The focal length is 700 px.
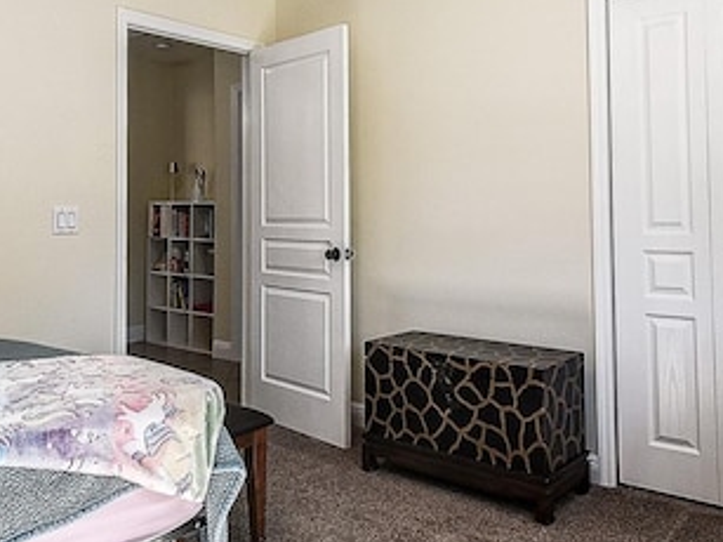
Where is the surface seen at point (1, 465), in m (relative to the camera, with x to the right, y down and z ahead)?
(-0.71, 0.38, 1.45)

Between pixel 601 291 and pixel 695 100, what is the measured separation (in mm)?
843

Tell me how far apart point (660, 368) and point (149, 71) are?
4.89 metres

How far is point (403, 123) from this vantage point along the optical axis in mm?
3522

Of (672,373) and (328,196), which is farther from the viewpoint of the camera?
(328,196)

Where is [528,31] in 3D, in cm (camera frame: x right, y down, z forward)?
(75, -107, 304)

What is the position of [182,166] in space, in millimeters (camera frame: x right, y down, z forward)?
(-1572, -939, 6163)

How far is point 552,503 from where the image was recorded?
8.65ft

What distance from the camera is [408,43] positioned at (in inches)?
137

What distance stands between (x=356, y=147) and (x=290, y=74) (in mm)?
524

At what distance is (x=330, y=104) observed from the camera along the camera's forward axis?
3477 millimetres

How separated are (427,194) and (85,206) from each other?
161 centimetres

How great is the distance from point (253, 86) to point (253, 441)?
231 centimetres

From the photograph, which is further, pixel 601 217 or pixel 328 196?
pixel 328 196

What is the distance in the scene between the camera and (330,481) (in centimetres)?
304

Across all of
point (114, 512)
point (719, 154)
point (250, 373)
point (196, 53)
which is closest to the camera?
point (114, 512)

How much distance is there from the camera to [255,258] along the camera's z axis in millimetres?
3992

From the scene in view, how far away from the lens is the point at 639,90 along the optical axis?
9.13 ft

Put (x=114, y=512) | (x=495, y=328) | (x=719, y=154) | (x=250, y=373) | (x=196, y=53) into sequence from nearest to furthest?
(x=114, y=512) < (x=719, y=154) < (x=495, y=328) < (x=250, y=373) < (x=196, y=53)

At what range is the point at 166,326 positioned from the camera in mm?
6274

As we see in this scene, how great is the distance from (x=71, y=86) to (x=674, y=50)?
8.54 ft

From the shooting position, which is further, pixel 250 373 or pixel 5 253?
pixel 250 373

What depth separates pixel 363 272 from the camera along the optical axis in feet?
12.4
